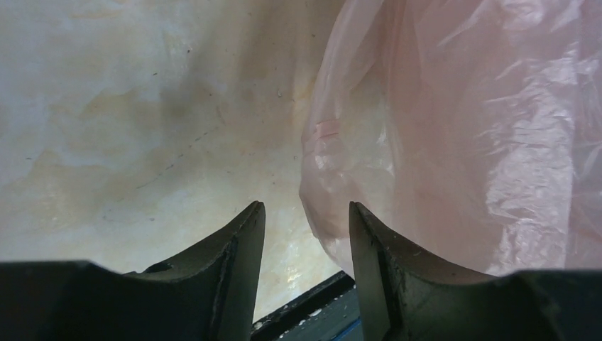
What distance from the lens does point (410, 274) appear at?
6.5 centimetres

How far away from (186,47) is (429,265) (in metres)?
0.131

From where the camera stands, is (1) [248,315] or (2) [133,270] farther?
(2) [133,270]

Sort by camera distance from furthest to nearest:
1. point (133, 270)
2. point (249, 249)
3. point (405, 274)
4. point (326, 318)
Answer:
point (326, 318) → point (133, 270) → point (249, 249) → point (405, 274)

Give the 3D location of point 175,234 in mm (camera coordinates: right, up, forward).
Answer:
(-71, -35, 167)

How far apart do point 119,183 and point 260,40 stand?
0.324ft

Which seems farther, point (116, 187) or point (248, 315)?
point (116, 187)

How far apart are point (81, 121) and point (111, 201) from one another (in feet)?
0.126

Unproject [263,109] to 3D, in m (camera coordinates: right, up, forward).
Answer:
(-0.025, 0.035, 0.177)

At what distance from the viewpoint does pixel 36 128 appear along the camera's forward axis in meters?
0.113

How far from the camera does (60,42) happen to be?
109 millimetres

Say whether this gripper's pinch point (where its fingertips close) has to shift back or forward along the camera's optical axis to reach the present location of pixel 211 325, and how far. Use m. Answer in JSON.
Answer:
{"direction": "back", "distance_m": 0.080}

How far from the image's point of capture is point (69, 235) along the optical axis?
132mm

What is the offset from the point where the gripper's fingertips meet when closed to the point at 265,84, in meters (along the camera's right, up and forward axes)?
(-0.023, 0.067, 0.023)

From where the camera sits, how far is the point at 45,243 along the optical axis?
128 mm

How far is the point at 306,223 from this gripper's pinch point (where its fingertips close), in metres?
0.094

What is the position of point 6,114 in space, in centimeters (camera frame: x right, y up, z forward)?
(-10.5, 2.0, 10.7)

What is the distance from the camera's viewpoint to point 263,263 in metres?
0.224

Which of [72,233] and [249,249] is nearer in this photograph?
[249,249]

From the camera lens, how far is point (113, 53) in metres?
0.121

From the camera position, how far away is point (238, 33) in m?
0.152

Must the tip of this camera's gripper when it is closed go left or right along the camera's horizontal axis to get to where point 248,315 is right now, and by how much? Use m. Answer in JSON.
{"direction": "left", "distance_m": 0.021}

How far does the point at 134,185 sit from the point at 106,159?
1.7cm

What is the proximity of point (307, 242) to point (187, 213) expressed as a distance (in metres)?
0.110

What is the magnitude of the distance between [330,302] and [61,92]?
0.280m

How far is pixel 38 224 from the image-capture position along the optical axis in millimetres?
124

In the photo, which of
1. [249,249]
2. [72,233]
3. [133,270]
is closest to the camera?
[249,249]
